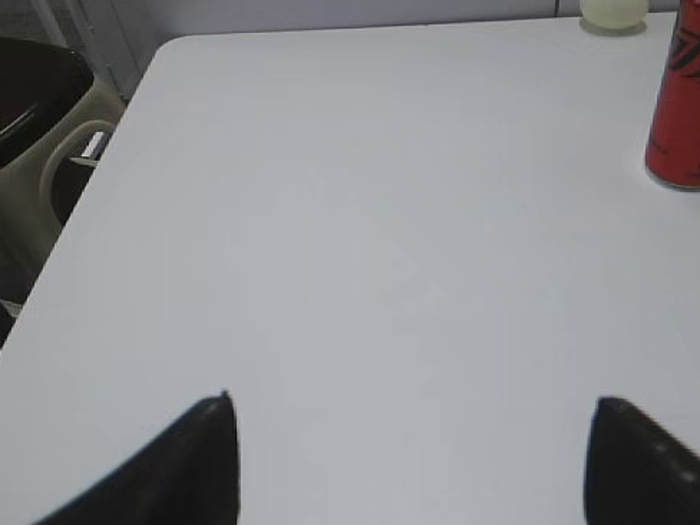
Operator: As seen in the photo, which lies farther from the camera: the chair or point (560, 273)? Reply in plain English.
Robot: The chair lies farther out.
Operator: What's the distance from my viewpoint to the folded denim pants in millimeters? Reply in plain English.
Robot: No folded denim pants in view, so I can't say.
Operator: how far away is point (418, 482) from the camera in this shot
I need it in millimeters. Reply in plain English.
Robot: Its depth is about 358 mm.
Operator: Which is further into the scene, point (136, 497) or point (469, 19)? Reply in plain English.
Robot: I think point (469, 19).
